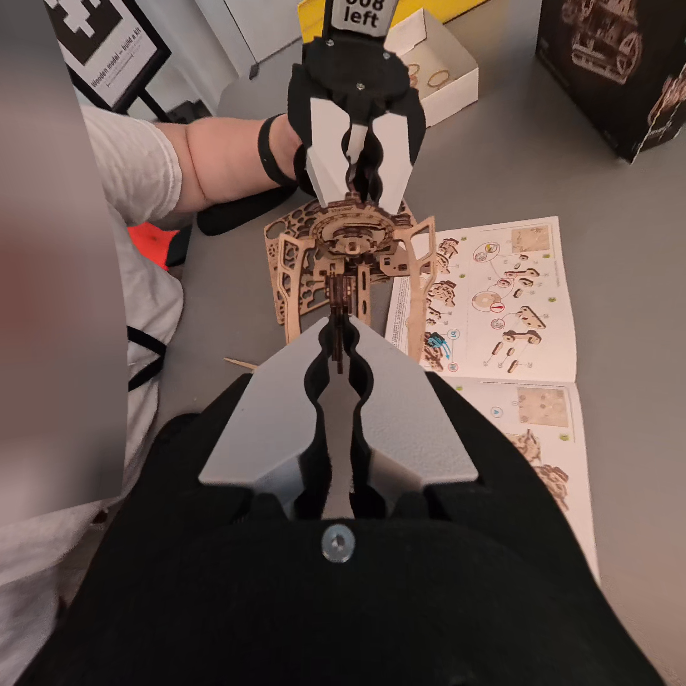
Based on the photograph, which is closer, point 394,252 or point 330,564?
point 330,564

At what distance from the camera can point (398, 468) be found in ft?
0.218

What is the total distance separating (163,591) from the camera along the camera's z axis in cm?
4.5

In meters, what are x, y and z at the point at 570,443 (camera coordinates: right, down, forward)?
(0.151, 0.067, 0.192)

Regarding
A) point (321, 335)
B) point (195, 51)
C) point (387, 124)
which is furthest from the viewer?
point (195, 51)

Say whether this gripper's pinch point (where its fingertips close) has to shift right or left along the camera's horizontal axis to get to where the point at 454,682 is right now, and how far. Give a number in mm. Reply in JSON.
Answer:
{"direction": "right", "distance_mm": 16}

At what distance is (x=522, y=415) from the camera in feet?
0.680

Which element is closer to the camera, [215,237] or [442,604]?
[442,604]

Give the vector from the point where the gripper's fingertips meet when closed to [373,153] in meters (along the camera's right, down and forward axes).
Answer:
(0.022, -0.112, 0.037)

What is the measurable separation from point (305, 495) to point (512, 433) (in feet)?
0.544

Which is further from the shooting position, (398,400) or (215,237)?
(215,237)

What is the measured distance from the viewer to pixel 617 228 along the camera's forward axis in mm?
231

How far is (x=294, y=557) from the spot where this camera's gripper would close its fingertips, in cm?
11.6

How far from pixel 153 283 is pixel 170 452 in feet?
1.226

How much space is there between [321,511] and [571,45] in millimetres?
475

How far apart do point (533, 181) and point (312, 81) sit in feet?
0.721

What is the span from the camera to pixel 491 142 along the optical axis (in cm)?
30.9

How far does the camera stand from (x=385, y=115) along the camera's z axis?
0.190m

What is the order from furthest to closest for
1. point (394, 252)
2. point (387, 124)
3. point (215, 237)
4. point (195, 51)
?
point (195, 51) > point (215, 237) > point (387, 124) > point (394, 252)

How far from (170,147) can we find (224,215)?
0.097 meters

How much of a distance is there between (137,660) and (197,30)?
2973 mm

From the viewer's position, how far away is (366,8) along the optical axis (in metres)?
0.182

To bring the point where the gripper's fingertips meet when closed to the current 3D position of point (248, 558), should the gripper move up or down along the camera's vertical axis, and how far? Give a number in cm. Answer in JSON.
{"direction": "down", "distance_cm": 4.9}

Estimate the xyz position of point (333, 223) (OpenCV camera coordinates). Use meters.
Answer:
(-0.004, -0.058, 0.139)

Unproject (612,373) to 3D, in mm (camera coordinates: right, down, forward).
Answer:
(186, 21, 199)

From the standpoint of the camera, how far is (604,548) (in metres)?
0.169

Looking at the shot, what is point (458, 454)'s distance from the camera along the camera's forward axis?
70mm
